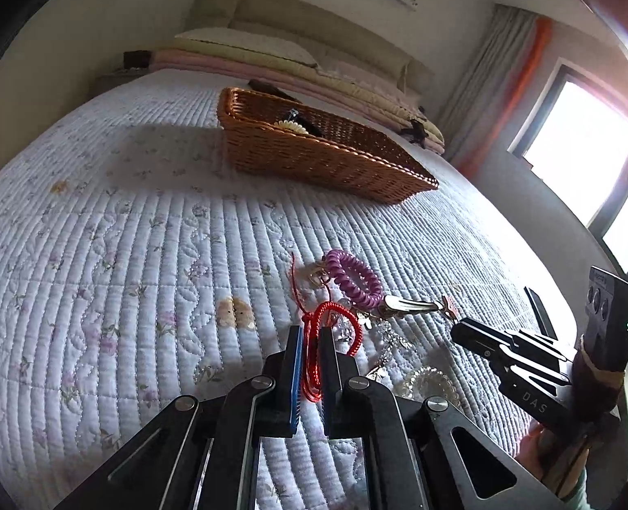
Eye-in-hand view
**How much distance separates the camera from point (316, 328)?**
I'd say 13.0 cm.

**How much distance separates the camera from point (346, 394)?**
I'd say 7.2 cm.

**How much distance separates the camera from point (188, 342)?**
I'd say 10.9 cm.

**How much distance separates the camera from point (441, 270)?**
I'd say 26.5 cm.

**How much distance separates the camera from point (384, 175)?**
I'd say 26.7 cm.

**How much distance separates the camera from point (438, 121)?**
I'd say 199.2 cm.

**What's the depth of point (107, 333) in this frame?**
9.1 cm from the camera.

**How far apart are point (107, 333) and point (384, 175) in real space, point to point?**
My estimate is 28.5 cm.

